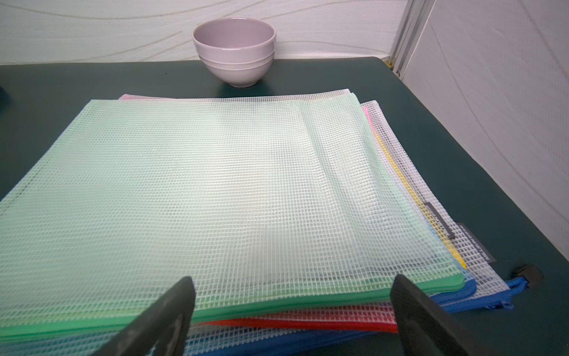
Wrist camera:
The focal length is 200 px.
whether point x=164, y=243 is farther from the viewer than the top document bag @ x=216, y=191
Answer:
No.
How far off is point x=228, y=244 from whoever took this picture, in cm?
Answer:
Approx. 16.4cm.
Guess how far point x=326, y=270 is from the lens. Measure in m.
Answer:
Approx. 0.154m.
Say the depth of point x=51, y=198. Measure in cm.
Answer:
Approx. 18.3cm.
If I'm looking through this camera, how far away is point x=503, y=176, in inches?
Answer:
Approx. 10.3in.
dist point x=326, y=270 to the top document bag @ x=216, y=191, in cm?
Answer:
Approx. 12.1cm.
